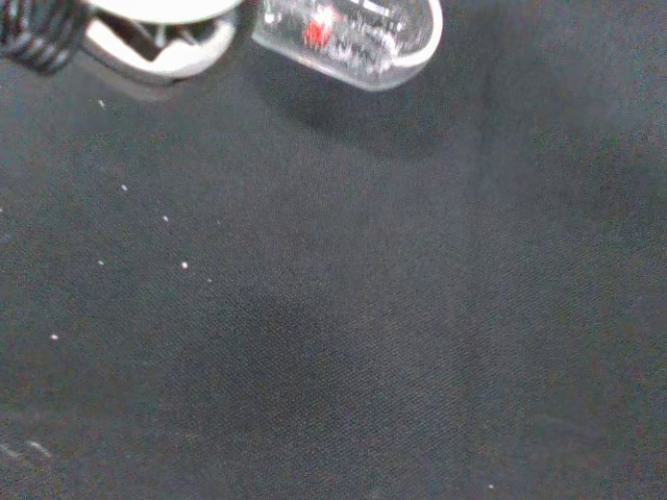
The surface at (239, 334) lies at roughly 16.0cm from the camera.
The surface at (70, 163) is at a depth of 16.7cm.
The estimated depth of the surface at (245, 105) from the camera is 18.1cm.
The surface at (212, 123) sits 17.8cm from the camera.
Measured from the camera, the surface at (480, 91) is 19.6cm away.
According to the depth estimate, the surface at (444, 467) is 15.7cm from the camera.
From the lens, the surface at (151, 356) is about 15.5cm away.
